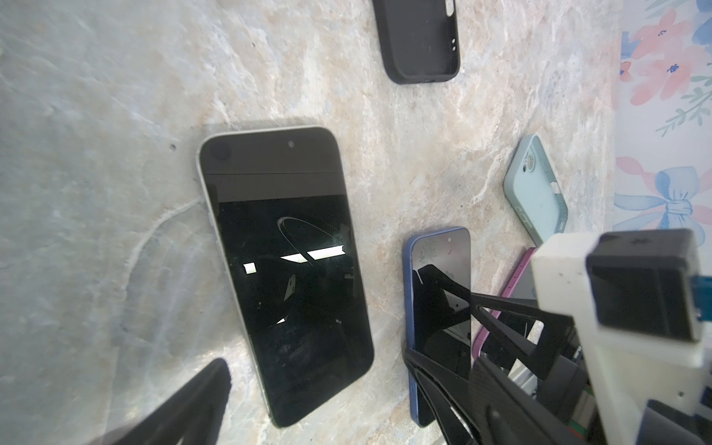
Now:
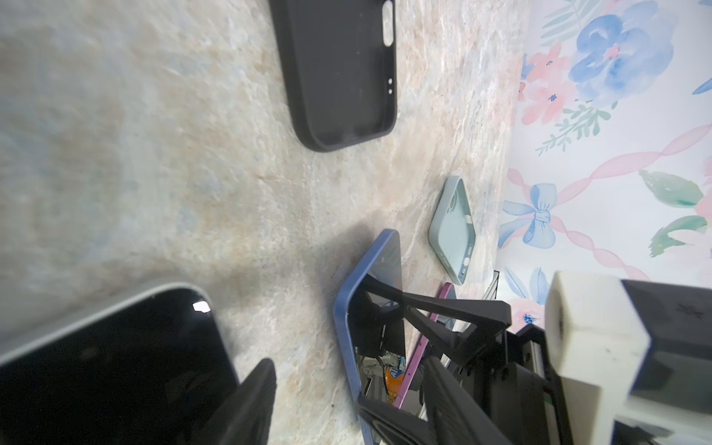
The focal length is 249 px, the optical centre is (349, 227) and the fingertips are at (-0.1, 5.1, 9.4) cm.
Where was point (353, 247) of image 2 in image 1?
[427, 166]
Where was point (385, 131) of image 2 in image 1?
[451, 75]
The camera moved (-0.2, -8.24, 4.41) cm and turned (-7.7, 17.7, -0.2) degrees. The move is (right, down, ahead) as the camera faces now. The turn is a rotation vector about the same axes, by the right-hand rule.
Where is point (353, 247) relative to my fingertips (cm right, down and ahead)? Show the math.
Match in image 1: (427, 166)
Lens distortion: small
Corrected for the turn = (427, 166) rotated by (7.7, -17.7, 0.2) degrees = (349, 133)
Shift in y = 133 - 247 = -114 px
Pixels from centre = 133 - 227 = -94 px
Depth = (focal length * move down - pixels from centre * move ahead) / shift = (249 * (-8.24) - (-94) * 4.41) / (-114) = (-2051.76 - (-414.54)) / (-114) = -1637.22 / (-114) = 14.4 cm
Right of the camera = (x - centre x) * depth / focal length = (353 - 349) * 14.4 / 249 = 0.2 cm
Down from the camera = (y - centre y) * depth / focal length = (247 - 227) * 14.4 / 249 = 1.2 cm
Offset = (right, down, depth) - fingertips = (0.2, 1.2, 14.4) - (-0.1, 5.1, 9.4) = (0.3, -3.9, 5.0) cm
Between the fingers? no
